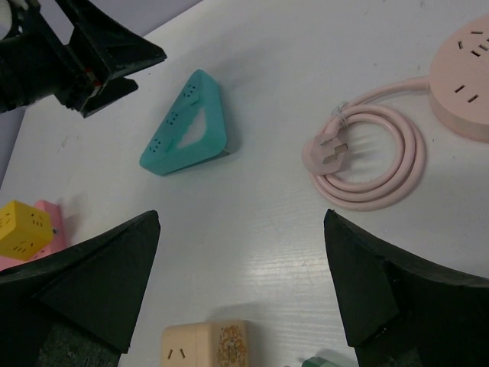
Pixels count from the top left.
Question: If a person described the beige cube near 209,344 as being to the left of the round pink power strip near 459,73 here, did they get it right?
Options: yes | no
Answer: yes

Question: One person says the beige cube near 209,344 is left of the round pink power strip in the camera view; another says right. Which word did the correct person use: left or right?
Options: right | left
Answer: left

